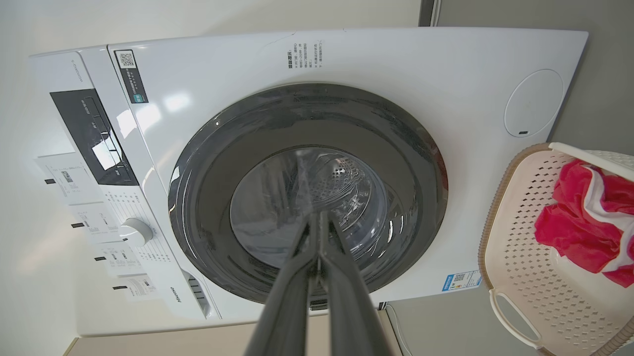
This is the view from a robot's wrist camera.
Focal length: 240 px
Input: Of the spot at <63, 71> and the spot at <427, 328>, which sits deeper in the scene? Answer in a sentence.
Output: Of the spot at <63, 71> and the spot at <427, 328>, the one farther from the camera is the spot at <427, 328>.
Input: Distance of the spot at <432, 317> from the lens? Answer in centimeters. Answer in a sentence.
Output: From where the picture was taken, the spot at <432, 317> is about 103.6cm away.
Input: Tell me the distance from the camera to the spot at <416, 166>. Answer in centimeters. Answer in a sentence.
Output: In camera coordinates, the spot at <416, 166> has a depth of 41.2cm.
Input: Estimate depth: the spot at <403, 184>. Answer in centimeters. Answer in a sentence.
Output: The spot at <403, 184> has a depth from the camera of 43.9cm.
